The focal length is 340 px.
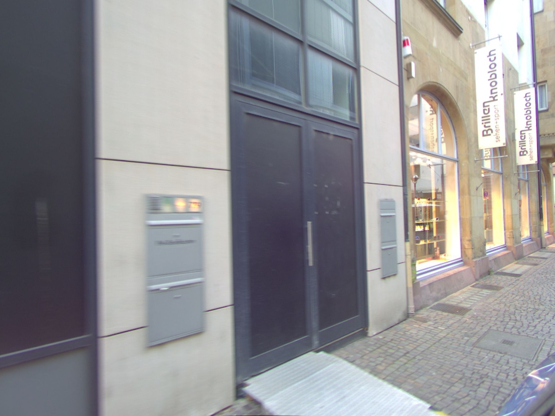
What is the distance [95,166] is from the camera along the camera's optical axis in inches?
77.0

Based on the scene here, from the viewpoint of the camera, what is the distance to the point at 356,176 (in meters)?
3.96

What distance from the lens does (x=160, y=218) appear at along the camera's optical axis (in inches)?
88.9

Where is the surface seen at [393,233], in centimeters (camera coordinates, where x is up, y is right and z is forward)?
(-31, 149, 449)

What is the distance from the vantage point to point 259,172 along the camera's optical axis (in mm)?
2979

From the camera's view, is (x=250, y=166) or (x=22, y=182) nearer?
(x=22, y=182)

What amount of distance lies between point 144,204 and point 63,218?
47 centimetres

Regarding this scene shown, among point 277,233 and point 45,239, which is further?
point 277,233

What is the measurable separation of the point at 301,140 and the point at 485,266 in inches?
254

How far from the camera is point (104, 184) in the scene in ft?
6.62

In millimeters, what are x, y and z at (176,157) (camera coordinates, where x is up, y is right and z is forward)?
(335, -701, 2354)

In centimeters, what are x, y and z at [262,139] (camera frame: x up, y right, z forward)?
(57, -13, 297)

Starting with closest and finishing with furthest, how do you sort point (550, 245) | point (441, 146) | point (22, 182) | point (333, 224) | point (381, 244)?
point (22, 182), point (333, 224), point (381, 244), point (441, 146), point (550, 245)

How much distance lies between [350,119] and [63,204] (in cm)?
304

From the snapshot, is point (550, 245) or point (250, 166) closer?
point (250, 166)

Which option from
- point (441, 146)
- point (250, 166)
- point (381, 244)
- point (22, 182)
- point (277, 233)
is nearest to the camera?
point (22, 182)

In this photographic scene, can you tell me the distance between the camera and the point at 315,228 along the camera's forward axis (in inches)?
135

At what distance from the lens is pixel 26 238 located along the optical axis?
5.71 feet

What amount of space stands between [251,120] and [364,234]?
2009 millimetres

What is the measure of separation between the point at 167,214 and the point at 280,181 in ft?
3.94

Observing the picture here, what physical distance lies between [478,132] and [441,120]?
39.4 inches

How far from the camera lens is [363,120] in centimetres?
413

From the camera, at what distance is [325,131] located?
3.64 m
